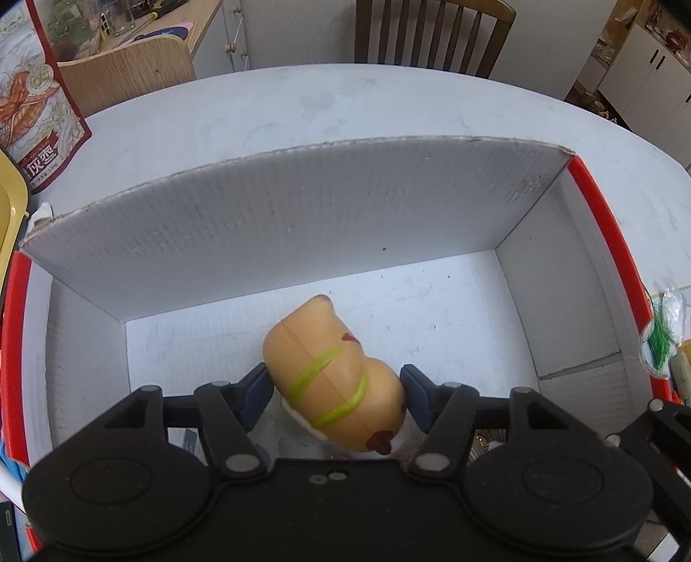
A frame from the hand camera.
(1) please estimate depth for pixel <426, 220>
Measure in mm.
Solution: That's 163mm.
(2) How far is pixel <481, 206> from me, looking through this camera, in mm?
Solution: Roughly 159mm.
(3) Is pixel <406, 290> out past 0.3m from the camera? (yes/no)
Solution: no
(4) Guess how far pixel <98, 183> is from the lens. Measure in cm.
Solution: 23.0cm, roughly.
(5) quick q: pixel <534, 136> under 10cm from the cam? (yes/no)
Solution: no
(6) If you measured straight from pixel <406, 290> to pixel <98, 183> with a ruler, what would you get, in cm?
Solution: Estimated: 29.3cm.
